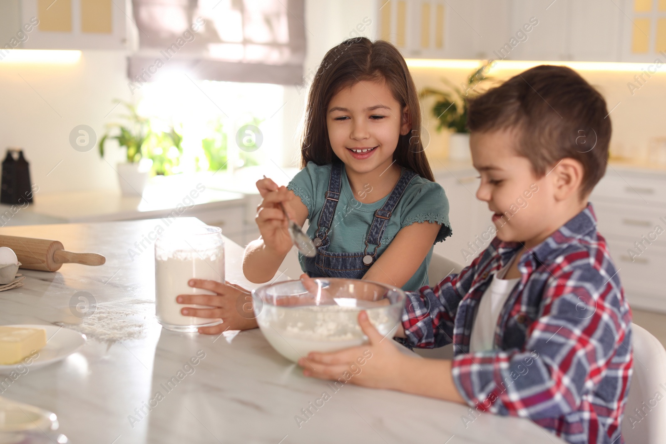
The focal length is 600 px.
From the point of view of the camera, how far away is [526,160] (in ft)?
2.78

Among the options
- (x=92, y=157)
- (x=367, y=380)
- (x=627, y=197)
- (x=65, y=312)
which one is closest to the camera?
(x=367, y=380)

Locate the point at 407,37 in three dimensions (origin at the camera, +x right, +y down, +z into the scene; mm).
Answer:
(498, -1229, 3967)

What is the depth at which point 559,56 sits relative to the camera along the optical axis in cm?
391

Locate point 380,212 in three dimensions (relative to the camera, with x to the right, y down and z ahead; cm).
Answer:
(11, -2, 144)

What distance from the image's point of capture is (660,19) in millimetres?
3553

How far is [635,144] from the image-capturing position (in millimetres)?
3988

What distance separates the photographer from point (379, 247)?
1411 millimetres

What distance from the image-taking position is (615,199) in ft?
12.1

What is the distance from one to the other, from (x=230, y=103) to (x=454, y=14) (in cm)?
172

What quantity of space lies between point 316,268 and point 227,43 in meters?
2.33

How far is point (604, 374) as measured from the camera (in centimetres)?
82

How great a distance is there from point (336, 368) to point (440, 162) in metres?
3.47

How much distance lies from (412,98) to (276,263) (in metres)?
0.52

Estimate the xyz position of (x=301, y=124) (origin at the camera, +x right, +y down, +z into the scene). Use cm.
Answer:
(-8, -26, 159)

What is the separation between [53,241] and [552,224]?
101 centimetres

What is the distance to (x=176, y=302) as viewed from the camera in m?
0.96

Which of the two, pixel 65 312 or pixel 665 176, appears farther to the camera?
pixel 665 176

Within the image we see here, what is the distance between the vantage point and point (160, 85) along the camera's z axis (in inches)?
129

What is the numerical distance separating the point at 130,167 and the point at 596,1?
2.97 meters

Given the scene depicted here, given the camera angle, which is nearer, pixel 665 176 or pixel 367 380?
pixel 367 380

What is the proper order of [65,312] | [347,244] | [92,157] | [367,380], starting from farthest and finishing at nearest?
[92,157]
[347,244]
[65,312]
[367,380]
